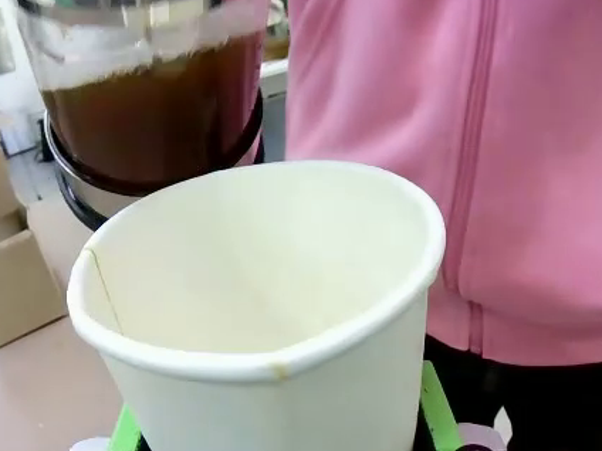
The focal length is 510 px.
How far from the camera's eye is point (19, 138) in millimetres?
4865

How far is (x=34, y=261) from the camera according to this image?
41.1 centimetres

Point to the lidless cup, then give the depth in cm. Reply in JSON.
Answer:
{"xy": [269, 329], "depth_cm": 14.3}

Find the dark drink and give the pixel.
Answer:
(155, 119)

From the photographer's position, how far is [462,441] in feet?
0.342

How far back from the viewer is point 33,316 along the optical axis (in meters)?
0.422

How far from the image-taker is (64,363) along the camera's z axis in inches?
14.77

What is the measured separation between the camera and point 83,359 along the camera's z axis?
37.9cm

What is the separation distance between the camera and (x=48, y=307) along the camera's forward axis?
0.429 metres
